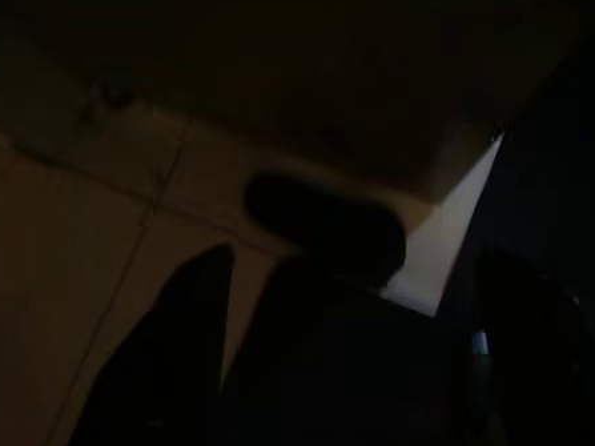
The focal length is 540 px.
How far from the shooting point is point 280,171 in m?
0.760

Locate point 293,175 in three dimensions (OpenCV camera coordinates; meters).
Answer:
(-0.005, -0.066, 0.756)

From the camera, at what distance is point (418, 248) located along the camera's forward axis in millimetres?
741

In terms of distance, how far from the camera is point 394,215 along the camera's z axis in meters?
0.736

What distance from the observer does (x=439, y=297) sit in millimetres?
724

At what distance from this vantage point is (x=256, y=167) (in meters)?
0.771

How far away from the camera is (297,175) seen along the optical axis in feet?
2.475

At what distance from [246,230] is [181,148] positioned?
0.516ft

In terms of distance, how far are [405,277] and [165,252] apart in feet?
1.075

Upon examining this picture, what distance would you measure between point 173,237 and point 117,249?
0.079m

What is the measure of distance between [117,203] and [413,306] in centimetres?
43.4

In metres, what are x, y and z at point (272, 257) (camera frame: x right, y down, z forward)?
(-0.033, 0.047, 0.743)

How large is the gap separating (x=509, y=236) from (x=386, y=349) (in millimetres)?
232

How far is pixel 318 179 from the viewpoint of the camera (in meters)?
0.748

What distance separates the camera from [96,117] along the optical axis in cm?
81.9

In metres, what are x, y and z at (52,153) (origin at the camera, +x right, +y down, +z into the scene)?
(-0.357, -0.101, 0.812)

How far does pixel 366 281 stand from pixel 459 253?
0.135 metres

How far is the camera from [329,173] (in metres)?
0.747
